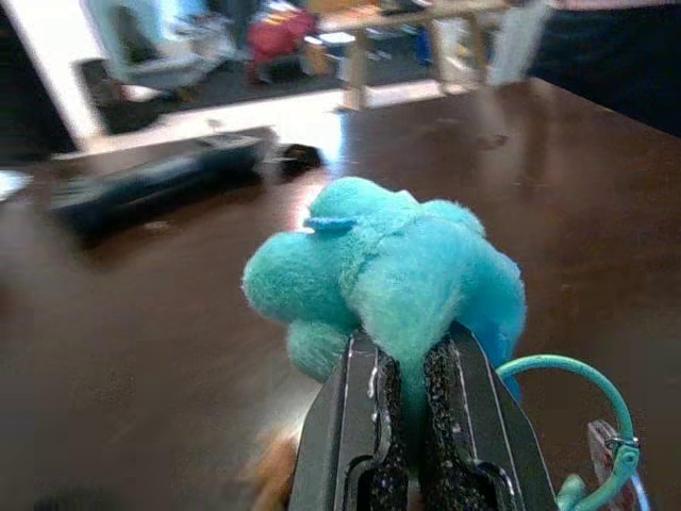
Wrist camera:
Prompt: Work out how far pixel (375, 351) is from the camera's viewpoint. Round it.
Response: The depth of pixel (375, 351) is 8 centimetres.

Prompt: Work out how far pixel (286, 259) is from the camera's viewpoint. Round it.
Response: The depth of pixel (286, 259) is 11 centimetres.

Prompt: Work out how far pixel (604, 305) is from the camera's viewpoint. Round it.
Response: The depth of pixel (604, 305) is 25 centimetres.

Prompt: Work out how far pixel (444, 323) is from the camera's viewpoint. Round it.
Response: The depth of pixel (444, 323) is 9 centimetres.

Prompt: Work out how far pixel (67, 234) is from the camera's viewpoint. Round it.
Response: The depth of pixel (67, 234) is 44 centimetres.

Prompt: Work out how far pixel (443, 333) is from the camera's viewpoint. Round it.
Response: The depth of pixel (443, 333) is 9 centimetres.

